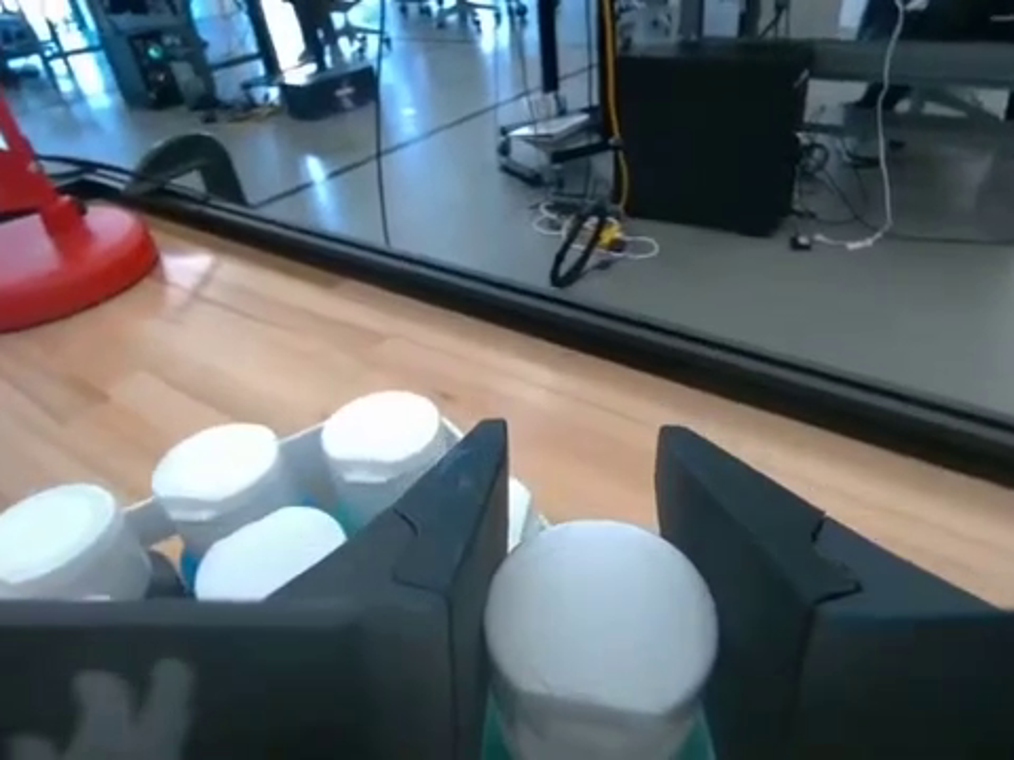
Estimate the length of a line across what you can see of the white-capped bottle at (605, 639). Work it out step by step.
Physical size ≈ 2.6 cm
Endpoints: (486, 639), (717, 639)
Size in the image = 717 - 486 = 231 px
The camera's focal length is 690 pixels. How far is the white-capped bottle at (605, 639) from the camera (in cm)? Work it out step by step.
Distance = focal length · physical size / size in the image = 690 · 2.6 / 231 = 7.8 cm
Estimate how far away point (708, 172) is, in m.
2.280
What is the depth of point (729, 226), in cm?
234.1
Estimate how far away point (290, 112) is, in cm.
406.8
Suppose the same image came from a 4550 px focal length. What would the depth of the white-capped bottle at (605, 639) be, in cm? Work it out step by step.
Distance = focal length · physical size / size in the image = 4550 · 2.6 / 231 = 51.2 cm
